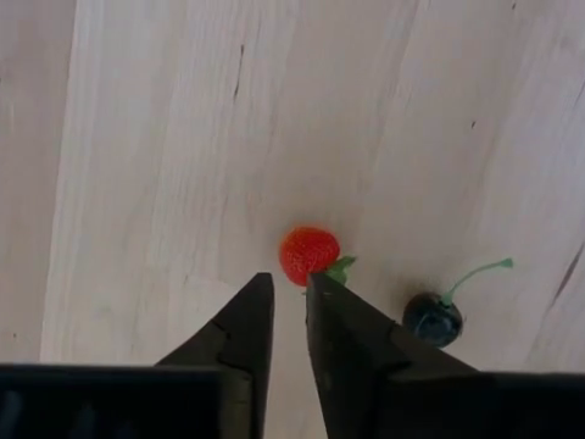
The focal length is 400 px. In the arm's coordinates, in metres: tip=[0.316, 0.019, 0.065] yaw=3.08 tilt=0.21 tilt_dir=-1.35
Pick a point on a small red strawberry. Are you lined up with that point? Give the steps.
Small red strawberry: pixel (308, 254)
Spot straight below the gripper: (283, 245)
Gap right in the picture ≈ 0.010 m
Gap up in the picture ≈ -0.002 m
Picture right, in the arm's axes = (cos(yaw), sin(yaw)) = (cos(3.08), sin(3.08)) = (-0.998, 0.062)
Picture up, in the arm's axes = (-sin(yaw), cos(yaw)) = (-0.062, -0.998)
Move = gap right * picture right + gap up * picture up = 0.010 * (-0.998, 0.062) + (-0.002) * (-0.062, -0.998) = (-0.010, 0.003) m
Goal = tip + move = (0.316, 0.019) + (-0.010, 0.003) = (0.306, 0.022) m
Length of the move = sqrt((-0.010)^2 + 0.003^2) = 0.010 m
Lined up (within 0.02 m)? 0.010 < 0.02, so yes
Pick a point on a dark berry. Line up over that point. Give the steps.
Dark berry: pixel (433, 318)
Spot straight below the gripper: (283, 245)
Gap right in the picture ≈ 0.062 m
Gap up in the picture ≈ -0.029 m
Picture right, in the arm's axes = (cos(yaw), sin(yaw)) = (cos(3.08), sin(3.08)) = (-0.998, 0.062)
Picture up, in the arm's axes = (-sin(yaw), cos(yaw)) = (-0.062, -0.998)
Move = gap right * picture right + gap up * picture up = 0.062 * (-0.998, 0.062) + (-0.029) * (-0.062, -0.998) = (-0.060, 0.033) m
Goal = tip + move = (0.316, 0.019) + (-0.060, 0.033) = (0.256, 0.052) m
Length of the move = sqrt((-0.060)^2 + 0.033^2) = 0.068 m
Lined up before moving (within 0.02 m)? 0.068 >= 0.02, so no
